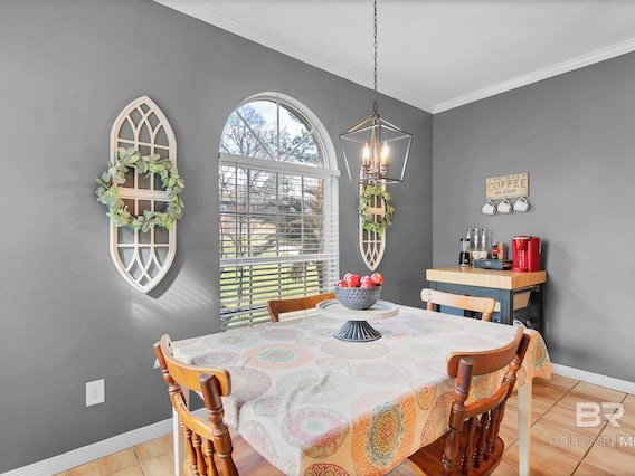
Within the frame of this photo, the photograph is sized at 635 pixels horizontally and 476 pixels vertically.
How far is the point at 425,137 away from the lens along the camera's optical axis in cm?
401

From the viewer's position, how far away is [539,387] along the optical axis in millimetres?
2862

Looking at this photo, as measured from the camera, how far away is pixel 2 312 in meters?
1.78

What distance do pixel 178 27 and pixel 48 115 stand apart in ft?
3.10

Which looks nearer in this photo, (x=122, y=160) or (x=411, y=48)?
(x=122, y=160)

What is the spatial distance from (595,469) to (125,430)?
99.9 inches

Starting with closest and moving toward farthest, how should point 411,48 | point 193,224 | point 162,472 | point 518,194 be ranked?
point 162,472 → point 193,224 → point 411,48 → point 518,194

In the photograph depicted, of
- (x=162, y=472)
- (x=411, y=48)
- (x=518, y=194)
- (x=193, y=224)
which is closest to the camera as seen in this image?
(x=162, y=472)

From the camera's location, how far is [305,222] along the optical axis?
3054 mm

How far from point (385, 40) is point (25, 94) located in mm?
2257

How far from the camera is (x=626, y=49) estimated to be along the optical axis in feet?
8.91

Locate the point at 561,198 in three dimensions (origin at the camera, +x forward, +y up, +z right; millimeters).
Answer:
(3079, 341, 2101)

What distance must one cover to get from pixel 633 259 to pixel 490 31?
2017mm

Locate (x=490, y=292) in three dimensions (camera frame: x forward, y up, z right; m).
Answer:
(2.87, -0.43, 1.38)

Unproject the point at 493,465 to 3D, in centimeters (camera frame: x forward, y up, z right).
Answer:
(120, -76, 59)

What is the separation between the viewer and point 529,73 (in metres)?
3.22

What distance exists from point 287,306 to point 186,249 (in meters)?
0.77

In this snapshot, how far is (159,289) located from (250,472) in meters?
1.37

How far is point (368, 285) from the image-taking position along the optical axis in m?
1.60

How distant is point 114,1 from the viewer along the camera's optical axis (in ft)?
6.82

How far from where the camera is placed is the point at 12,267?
181 cm

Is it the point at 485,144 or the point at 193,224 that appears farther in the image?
the point at 485,144

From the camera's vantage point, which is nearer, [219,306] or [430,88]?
[219,306]
